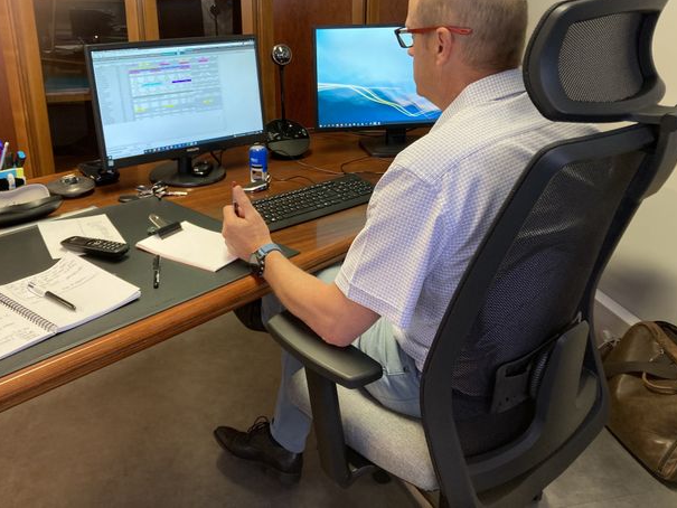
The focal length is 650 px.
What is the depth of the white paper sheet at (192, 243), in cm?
143.2
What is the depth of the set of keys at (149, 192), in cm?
180.9
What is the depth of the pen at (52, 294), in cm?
121.4
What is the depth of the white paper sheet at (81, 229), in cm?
151.6
